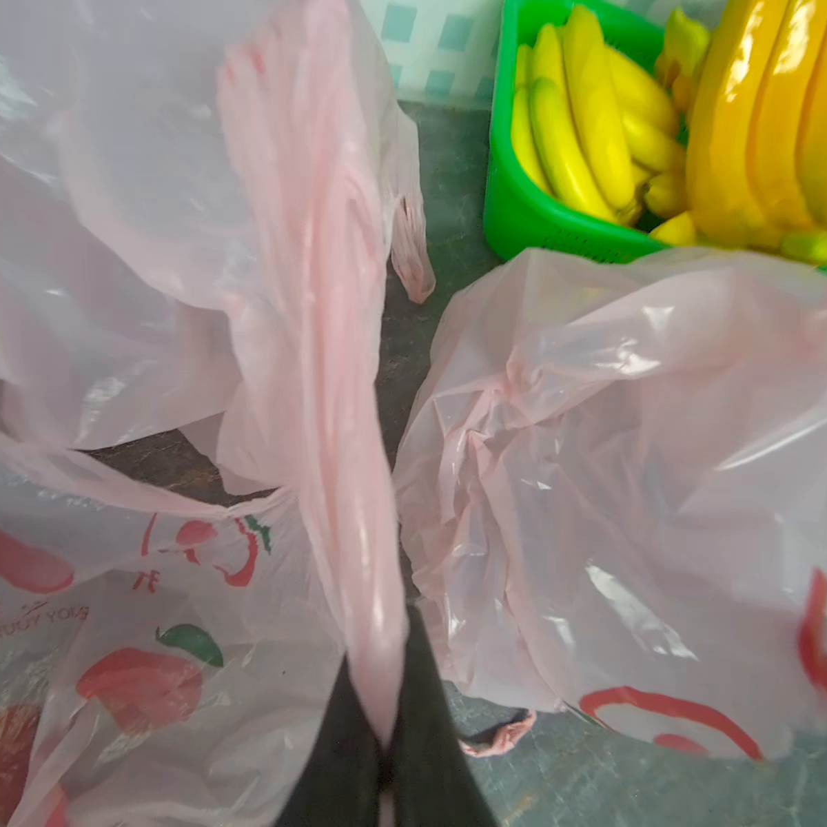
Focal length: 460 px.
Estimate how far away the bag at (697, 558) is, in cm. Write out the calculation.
True size ~ 17.8 cm
Edge pixels: (651, 740), (774, 259)
Apparent size = sqrt((774 - 651)**2 + (740 - 259)**2) = 496 px
Distance = focal length * true size / apparent size = 460 * 17.8 / 496 = 16.5 cm
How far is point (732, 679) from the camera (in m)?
0.162
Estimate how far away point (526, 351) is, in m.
0.194
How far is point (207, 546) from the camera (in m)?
0.276
